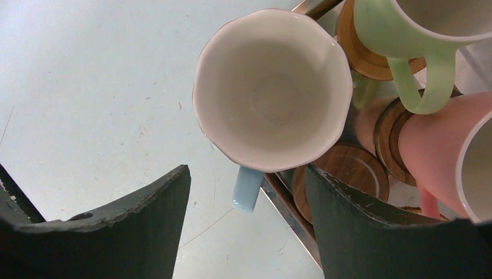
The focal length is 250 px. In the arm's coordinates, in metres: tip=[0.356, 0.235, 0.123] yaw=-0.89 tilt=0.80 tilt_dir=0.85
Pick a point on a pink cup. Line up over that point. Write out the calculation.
Pink cup: pixel (445, 142)
Going straight down, the gripper lands at: (247, 169)
Offset right in the image: about 0.113 m
Offset up in the image: about 0.017 m
Image right, in the arm's axes = (cos(yaw), sin(yaw)) = (cos(-0.89), sin(-0.89)) = (0.629, -0.777)
Image up, in the arm's axes = (-sin(yaw), cos(yaw)) = (0.777, 0.629)
Move = offset right * image right + offset up * image up = 0.113 * (0.629, -0.777) + 0.017 * (0.777, 0.629) = (0.084, -0.077) m
Target = tip + move = (0.356, 0.235) + (0.084, -0.077) = (0.440, 0.158) m
Length of the move = sqrt(0.084^2 + (-0.077)^2) = 0.114 m
Lined up before the move (within 0.02 m)? 0.114 >= 0.02, so no
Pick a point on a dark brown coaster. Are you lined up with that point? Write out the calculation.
Dark brown coaster: pixel (347, 162)
Going straight down, the gripper lands at: (247, 169)
Offset right in the image: about 0.080 m
Offset up in the image: about -0.013 m (as if seen from straight overhead; perspective puts the point's pixel above the landing spot)
Image right, in the arm's axes = (cos(yaw), sin(yaw)) = (cos(-0.89), sin(-0.89)) = (0.629, -0.777)
Image up, in the arm's axes = (-sin(yaw), cos(yaw)) = (0.777, 0.629)
Move = offset right * image right + offset up * image up = 0.080 * (0.629, -0.777) + (-0.013) * (0.777, 0.629) = (0.040, -0.070) m
Target = tip + move = (0.356, 0.235) + (0.040, -0.070) = (0.396, 0.165) m
Length of the move = sqrt(0.040^2 + (-0.070)^2) = 0.081 m
Lined up (within 0.02 m)? 0.081 >= 0.02, so no
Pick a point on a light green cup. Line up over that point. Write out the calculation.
Light green cup: pixel (407, 29)
Going straight down, the gripper lands at: (247, 169)
Offset right in the image: about 0.084 m
Offset up in the image: about 0.076 m
Image right, in the arm's axes = (cos(yaw), sin(yaw)) = (cos(-0.89), sin(-0.89)) = (0.629, -0.777)
Image up, in the arm's axes = (-sin(yaw), cos(yaw)) = (0.777, 0.629)
Move = offset right * image right + offset up * image up = 0.084 * (0.629, -0.777) + 0.076 * (0.777, 0.629) = (0.112, -0.017) m
Target = tip + move = (0.356, 0.235) + (0.112, -0.017) = (0.468, 0.218) m
Length of the move = sqrt(0.112^2 + (-0.017)^2) = 0.113 m
Lined up before the move (within 0.02 m)? 0.113 >= 0.02, so no
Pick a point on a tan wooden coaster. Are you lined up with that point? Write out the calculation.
Tan wooden coaster: pixel (368, 63)
Going straight down, the gripper lands at: (247, 169)
Offset right in the image: about 0.092 m
Offset up in the image: about 0.077 m
Image right, in the arm's axes = (cos(yaw), sin(yaw)) = (cos(-0.89), sin(-0.89)) = (0.629, -0.777)
Image up, in the arm's axes = (-sin(yaw), cos(yaw)) = (0.777, 0.629)
Move = offset right * image right + offset up * image up = 0.092 * (0.629, -0.777) + 0.077 * (0.777, 0.629) = (0.118, -0.023) m
Target = tip + move = (0.356, 0.235) + (0.118, -0.023) = (0.474, 0.212) m
Length of the move = sqrt(0.118^2 + (-0.023)^2) = 0.120 m
Lined up (within 0.02 m)? 0.120 >= 0.02, so no
